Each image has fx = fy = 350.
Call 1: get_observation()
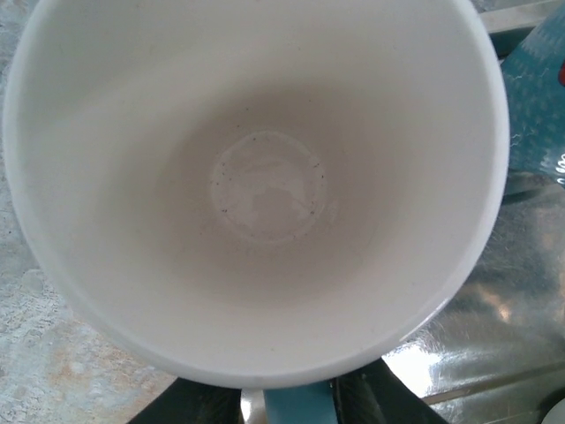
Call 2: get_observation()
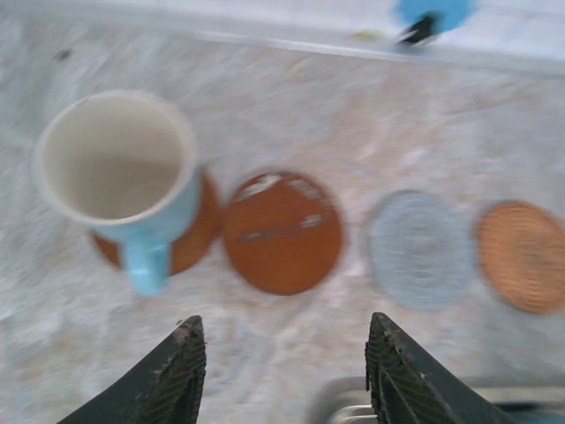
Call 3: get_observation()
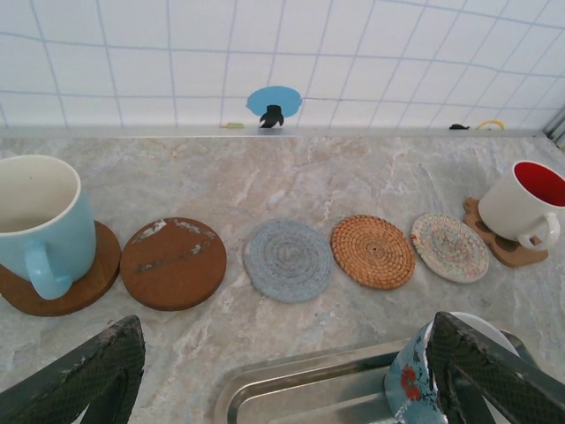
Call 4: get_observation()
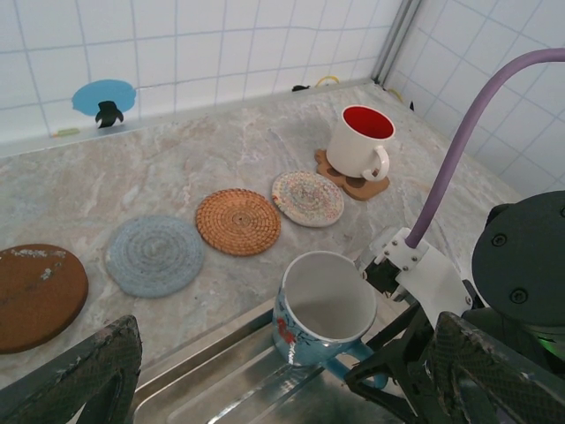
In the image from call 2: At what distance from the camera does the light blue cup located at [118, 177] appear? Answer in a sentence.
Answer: The distance between the camera and the light blue cup located at [118, 177] comes out to 25.6 cm.
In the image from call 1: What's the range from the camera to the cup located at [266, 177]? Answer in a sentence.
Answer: The range from the camera to the cup located at [266, 177] is 13.5 cm.
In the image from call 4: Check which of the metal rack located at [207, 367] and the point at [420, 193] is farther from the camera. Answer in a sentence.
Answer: Comparing the point at [420, 193] and the metal rack located at [207, 367], the more distant object is the point at [420, 193].
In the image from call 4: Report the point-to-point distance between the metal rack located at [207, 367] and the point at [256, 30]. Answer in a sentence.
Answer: A string stretched from the metal rack located at [207, 367] to the point at [256, 30] would measure 52.4 cm.
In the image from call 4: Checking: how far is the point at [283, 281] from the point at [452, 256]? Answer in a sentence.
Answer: The distance of the point at [283, 281] from the point at [452, 256] is about 31.7 cm.
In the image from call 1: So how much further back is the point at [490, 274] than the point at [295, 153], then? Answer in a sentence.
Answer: Measured from the camera, the point at [490, 274] sits behind the point at [295, 153] by 3.1 cm.
